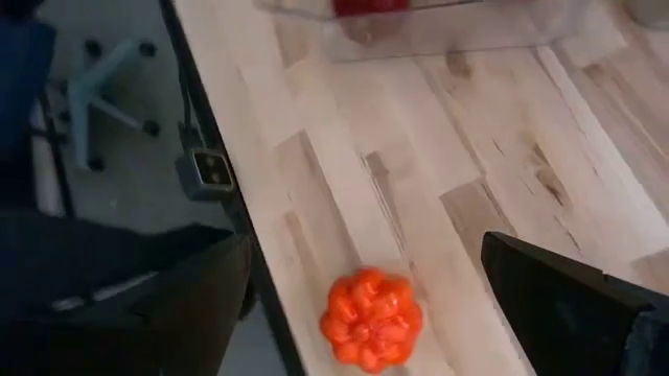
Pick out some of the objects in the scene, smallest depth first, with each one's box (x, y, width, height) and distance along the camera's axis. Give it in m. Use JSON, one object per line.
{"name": "red object", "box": [321, 268, 101, 106], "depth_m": 0.251}
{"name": "black desk control box", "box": [176, 148, 60, 54], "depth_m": 0.330}
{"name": "office chair base", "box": [57, 40, 103, 131], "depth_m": 1.608}

